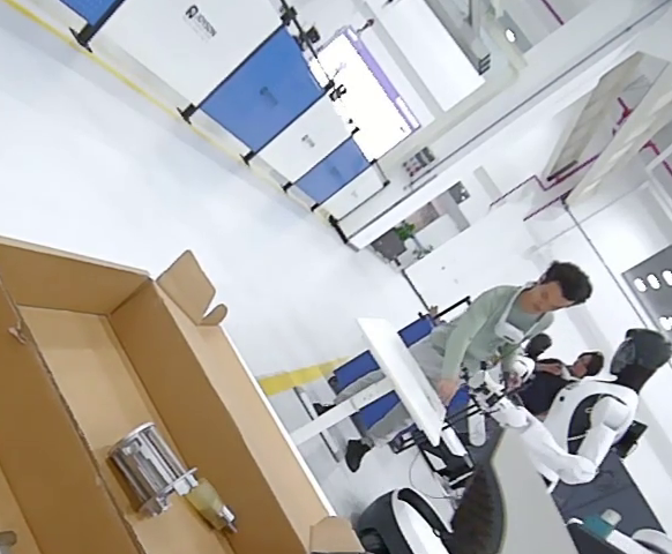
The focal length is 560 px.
Give me the depth of the point at (316, 425).
A. 2.28 m B. 4.87 m
Answer:
A. 2.28 m
Give me the depth of the point at (310, 459).
A. 1.73 m B. 5.89 m C. 3.92 m D. 2.61 m
Answer:
D. 2.61 m
Give me the depth of the point at (580, 247).
A. 25.44 m B. 4.06 m C. 7.48 m D. 13.80 m
Answer:
C. 7.48 m
Give me the depth of the point at (252, 477).
A. 0.29 m B. 0.49 m C. 0.18 m
Answer:
B. 0.49 m
Give me the depth of the point at (148, 128).
A. 2.07 m B. 3.49 m
Answer:
B. 3.49 m
Give me the depth of the point at (546, 166).
A. 4.02 m B. 7.73 m C. 14.87 m
Answer:
B. 7.73 m
